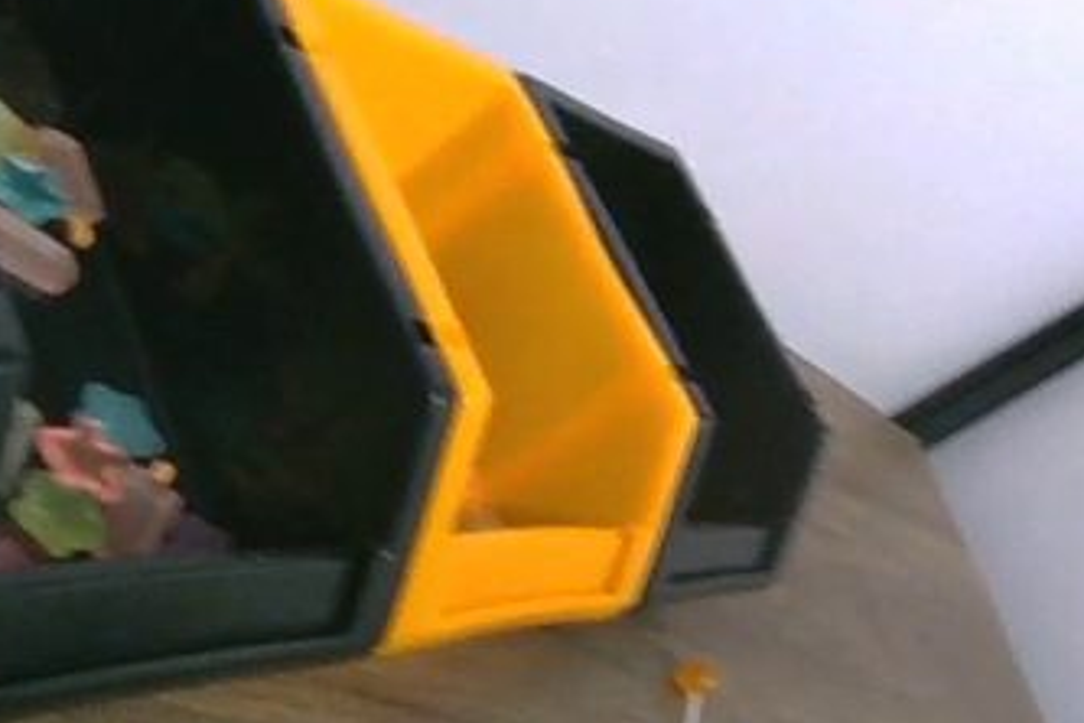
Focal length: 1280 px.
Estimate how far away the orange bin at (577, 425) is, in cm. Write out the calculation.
Physical size ≈ 18.5 cm
Edge pixels: (461, 45), (556, 620)
Size in pixels = √((556 − 461)² + (620 − 45)²) = 583 px
Depth = focal length × physical size / size in pixels = 1280 × 18.5 / 583 = 40.6 cm
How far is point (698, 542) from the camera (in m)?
0.448
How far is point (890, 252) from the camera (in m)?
0.796
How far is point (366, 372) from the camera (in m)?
0.297
